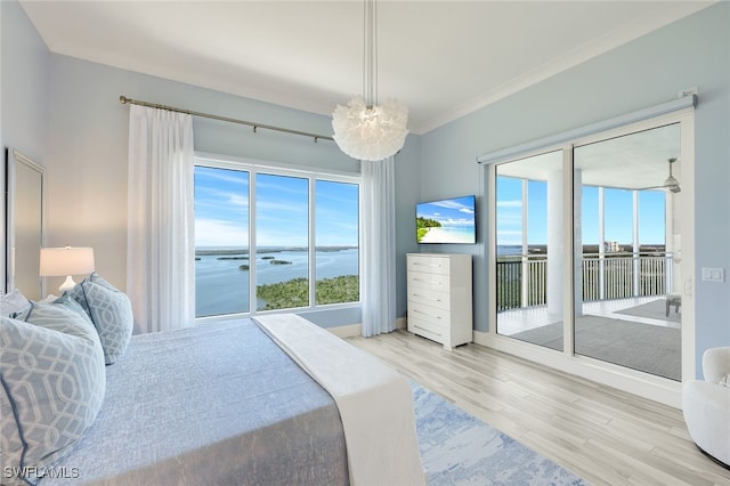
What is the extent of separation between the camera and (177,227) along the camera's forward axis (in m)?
3.21

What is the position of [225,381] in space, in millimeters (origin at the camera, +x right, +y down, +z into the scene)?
(-664, 659, 1505)

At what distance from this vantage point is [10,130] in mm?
2146

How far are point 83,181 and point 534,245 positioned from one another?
15.6 ft

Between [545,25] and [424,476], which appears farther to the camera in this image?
[545,25]

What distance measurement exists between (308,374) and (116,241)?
267 cm

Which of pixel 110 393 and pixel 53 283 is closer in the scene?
pixel 110 393

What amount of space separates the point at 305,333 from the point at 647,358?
296cm

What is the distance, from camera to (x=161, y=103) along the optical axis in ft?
10.7

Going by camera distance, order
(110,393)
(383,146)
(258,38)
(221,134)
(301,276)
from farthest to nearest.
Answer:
1. (301,276)
2. (221,134)
3. (258,38)
4. (383,146)
5. (110,393)

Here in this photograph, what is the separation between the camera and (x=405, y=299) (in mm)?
4816

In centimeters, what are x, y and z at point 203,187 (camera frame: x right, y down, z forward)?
(-185, -63, 363)

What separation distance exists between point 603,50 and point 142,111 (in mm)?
4327

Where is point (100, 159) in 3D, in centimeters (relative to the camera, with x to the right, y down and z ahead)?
(-252, -80, 302)

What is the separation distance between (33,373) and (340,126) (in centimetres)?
197

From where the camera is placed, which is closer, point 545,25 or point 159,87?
point 545,25

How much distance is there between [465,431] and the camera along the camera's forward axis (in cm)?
216

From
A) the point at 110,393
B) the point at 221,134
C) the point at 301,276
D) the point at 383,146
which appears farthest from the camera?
the point at 301,276

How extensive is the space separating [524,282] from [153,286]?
4.17 meters

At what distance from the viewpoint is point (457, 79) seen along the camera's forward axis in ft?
11.4

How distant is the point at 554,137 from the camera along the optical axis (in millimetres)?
3131

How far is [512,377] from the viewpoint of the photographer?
303 cm

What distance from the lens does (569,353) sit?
10.3 ft
